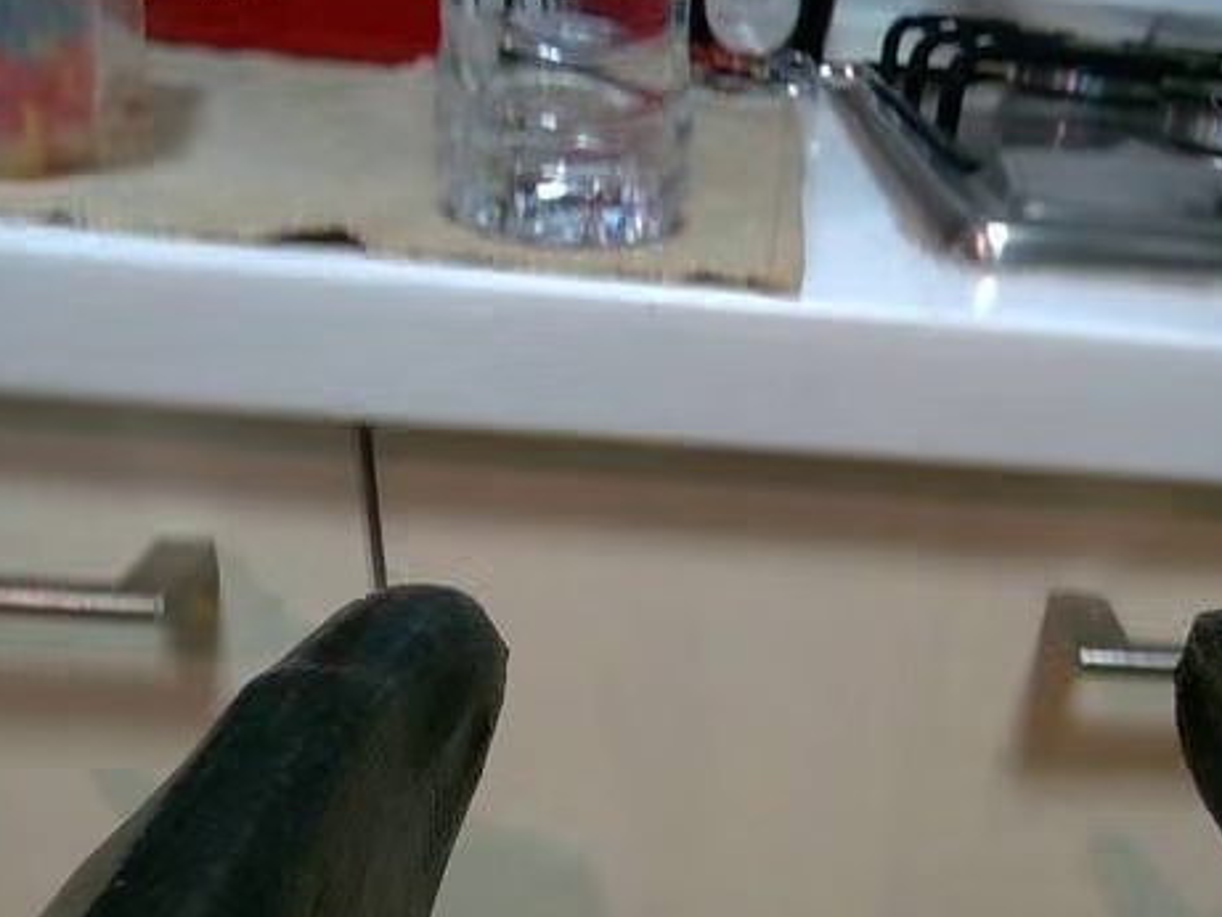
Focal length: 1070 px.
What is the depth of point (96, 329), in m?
0.235
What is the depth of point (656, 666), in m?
0.300
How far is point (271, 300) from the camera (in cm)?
23.3
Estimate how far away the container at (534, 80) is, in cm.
25.1
